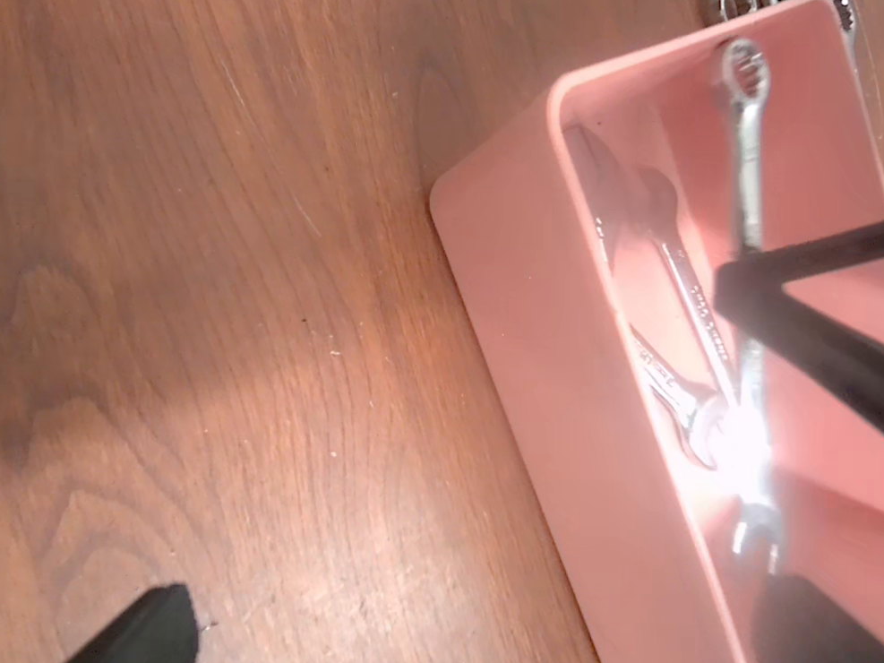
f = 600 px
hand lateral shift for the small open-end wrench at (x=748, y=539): right 12.3 centimeters
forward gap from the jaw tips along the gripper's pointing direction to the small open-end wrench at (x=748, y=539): 13.1 centimeters
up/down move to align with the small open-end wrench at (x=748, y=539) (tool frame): down 15.2 centimeters
